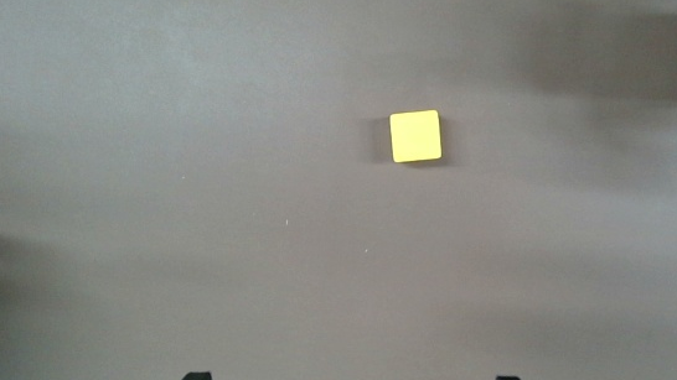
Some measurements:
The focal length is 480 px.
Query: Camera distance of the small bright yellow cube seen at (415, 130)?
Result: Roughly 19.3 in from the viewpoint.
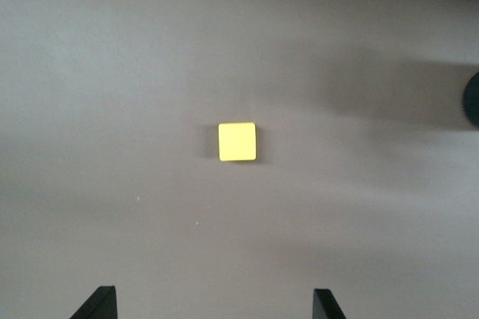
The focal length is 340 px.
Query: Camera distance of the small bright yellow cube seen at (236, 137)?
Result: Roughly 17.7 in from the viewpoint.
